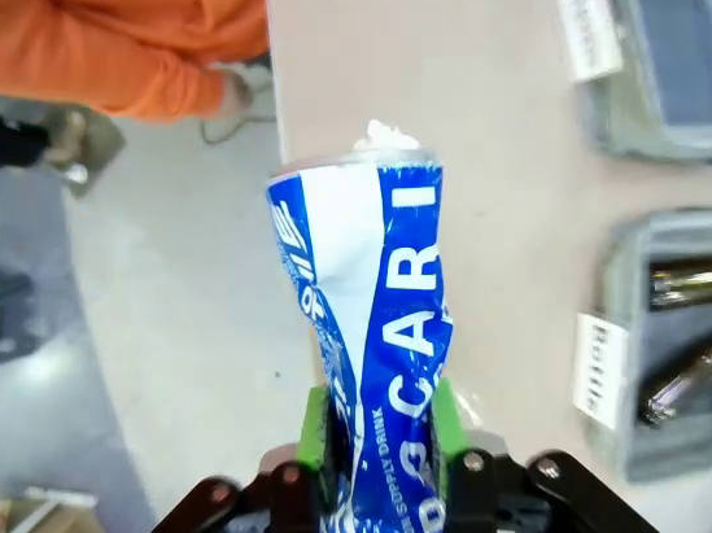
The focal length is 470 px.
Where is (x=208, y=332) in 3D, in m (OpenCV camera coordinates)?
(-0.483, 0.213, 1.473)

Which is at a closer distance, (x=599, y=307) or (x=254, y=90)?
(x=599, y=307)

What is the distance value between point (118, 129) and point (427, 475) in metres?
1.600

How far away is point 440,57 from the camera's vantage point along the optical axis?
435 mm

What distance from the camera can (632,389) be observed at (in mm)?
384

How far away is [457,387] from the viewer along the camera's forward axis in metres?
0.490

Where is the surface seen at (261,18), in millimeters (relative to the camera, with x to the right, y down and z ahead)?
(-120, -316, 534)

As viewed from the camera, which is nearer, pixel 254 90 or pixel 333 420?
pixel 333 420

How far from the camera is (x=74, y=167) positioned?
1411mm

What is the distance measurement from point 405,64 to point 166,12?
10.80 inches

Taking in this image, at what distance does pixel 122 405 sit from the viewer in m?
1.572

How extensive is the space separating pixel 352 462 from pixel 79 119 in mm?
1667

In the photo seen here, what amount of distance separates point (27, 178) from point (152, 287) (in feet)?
2.331

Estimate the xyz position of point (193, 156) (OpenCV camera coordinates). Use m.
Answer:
(-0.504, -0.347, 1.381)

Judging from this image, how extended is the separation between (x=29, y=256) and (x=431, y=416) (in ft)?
6.268

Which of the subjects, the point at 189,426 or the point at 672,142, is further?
the point at 189,426

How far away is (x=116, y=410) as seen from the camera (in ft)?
5.189

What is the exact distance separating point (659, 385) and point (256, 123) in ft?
4.063

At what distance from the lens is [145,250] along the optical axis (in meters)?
1.454

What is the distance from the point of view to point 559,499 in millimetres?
88

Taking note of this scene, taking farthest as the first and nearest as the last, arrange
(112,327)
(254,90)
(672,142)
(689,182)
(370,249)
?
(112,327), (254,90), (689,182), (672,142), (370,249)

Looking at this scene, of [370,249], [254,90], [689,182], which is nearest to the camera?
[370,249]

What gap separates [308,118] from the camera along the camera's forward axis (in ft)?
1.518
